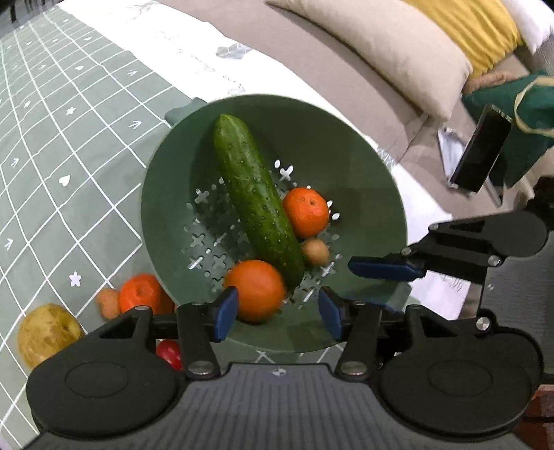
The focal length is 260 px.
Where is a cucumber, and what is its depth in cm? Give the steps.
Location: (256, 204)
Opposite edges: (236, 211), (278, 194)
Span in the image = sqrt((278 - 236)^2 + (211 - 194)^2) = 45 px
Real span: about 3.5 cm
Depth = focal length * real span / span in the image = 260 * 3.5 / 45 = 20.2 cm
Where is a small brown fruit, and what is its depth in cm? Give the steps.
Location: (314, 251)
Opposite edges: (311, 238), (321, 267)
Span in the image = sqrt((321 - 311)^2 + (267 - 238)^2) = 31 px
Real span: about 2.7 cm
Depth = focal length * real span / span in the image = 260 * 2.7 / 31 = 22.6 cm
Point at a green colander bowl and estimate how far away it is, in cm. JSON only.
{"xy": [346, 145], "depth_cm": 21.8}
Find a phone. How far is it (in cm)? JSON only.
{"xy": [481, 148], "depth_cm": 30.0}
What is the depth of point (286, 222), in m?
0.205
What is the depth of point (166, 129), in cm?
24.6
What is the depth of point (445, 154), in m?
0.379
